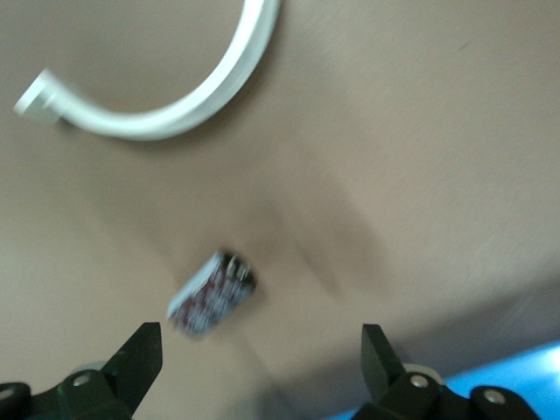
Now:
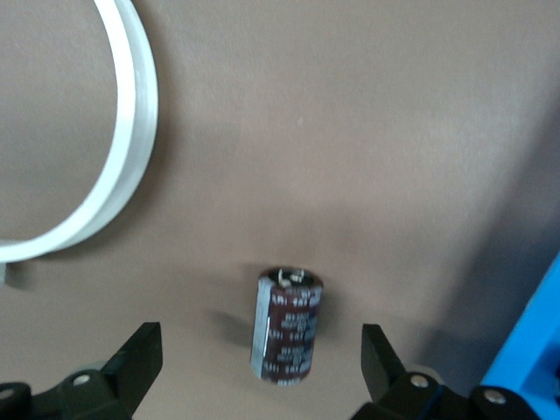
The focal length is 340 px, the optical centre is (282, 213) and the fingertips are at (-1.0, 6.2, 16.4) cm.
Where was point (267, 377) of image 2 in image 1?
[172, 321]
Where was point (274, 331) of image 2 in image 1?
[197, 297]
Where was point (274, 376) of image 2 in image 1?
[176, 324]
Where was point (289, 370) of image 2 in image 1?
[188, 329]
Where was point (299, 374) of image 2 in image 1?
[193, 338]
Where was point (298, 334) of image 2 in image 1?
[210, 313]
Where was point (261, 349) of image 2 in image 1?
[181, 301]
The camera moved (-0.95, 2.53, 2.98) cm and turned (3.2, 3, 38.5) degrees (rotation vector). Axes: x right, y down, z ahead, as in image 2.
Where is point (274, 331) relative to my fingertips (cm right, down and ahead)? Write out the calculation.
Same point in image 1: (197, 297)
Lens distortion: small
Without the rotation = (197, 297) rotated by (-3.2, -3, -38.5) degrees = (257, 359)
Parallax in y = 359 - 331 = 28 px
Pixels from centre = 359 - 213 = 146 px
Depth = (focal length * move down - pixels from centre * move ahead) / parallax = (340 * 2.53 - 146 * 2.98) / 28 = (860.2 - 435.08) / 28 = 425.12 / 28 = 15.2 cm
Right of the camera = (x - centre x) * depth / focal length = (274 - 282) * 15.2 / 340 = -0.4 cm
Down from the camera = (y - centre y) * depth / focal length = (331 - 213) * 15.2 / 340 = 5.3 cm
Offset = (right, down, depth) - fingertips = (-0.4, 5.3, 15.2) - (-1.0, 6.2, 16.4) = (0.6, -0.9, -1.2) cm
Between the fingers? maybe
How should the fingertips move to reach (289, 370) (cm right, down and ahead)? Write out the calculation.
Same point in image 1: (188, 329)
Lens distortion: small
Without the rotation = (188, 329) rotated by (-3.2, -3, -38.5) degrees = (270, 391)
Parallax in y = 391 - 370 = 21 px
Pixels from centre = 391 - 213 = 178 px
Depth = (focal length * move down - pixels from centre * move ahead) / parallax = (340 * 2.53 - 178 * 2.98) / 21 = (860.2 - 530.44) / 21 = 329.76 / 21 = 15.7 cm
Right of the camera = (x - centre x) * depth / focal length = (289 - 282) * 15.7 / 340 = 0.3 cm
Down from the camera = (y - centre y) * depth / focal length = (370 - 213) * 15.7 / 340 = 7.2 cm
Offset = (right, down, depth) - fingertips = (0.3, 7.2, 15.7) - (-1.0, 6.2, 16.4) = (1.3, 1.0, -0.7) cm
Between the fingers? maybe
